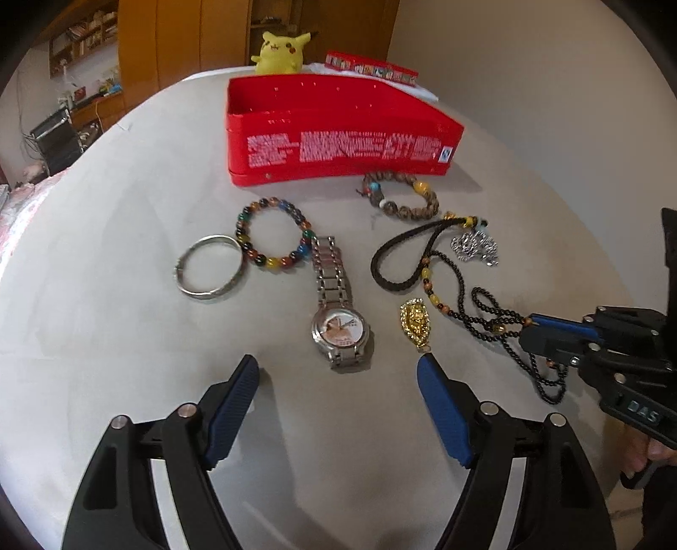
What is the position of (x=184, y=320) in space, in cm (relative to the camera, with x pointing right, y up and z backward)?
(-8.7, -1.9, -12.7)

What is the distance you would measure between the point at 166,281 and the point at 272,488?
134mm

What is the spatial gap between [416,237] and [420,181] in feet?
0.253

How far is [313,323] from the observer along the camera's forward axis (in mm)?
133

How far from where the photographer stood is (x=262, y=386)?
116 mm

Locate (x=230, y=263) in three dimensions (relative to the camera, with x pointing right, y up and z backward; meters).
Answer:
(-0.069, 0.015, -0.155)

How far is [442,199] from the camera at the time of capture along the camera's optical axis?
23.6 centimetres

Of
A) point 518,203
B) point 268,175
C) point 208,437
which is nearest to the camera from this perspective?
point 208,437

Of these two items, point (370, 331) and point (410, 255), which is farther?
point (410, 255)

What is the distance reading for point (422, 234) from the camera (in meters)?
0.197

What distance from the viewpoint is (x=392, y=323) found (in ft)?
0.482

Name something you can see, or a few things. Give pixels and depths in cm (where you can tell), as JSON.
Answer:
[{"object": "red tin box", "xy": [339, 148], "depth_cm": 20.5}, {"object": "wristwatch", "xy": [341, 328], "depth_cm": 13.4}, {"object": "silver bangle", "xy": [210, 268]}, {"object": "gold pendant", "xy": [416, 324], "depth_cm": 14.5}, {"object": "flat red lid", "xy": [372, 68], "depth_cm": 54.7}, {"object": "braided black cord", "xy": [402, 258]}]

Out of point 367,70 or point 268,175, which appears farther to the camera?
point 367,70

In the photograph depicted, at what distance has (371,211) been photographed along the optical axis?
0.204m

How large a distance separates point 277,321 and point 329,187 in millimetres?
135

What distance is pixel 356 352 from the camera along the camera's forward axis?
0.126 m

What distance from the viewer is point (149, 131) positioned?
28.1 cm
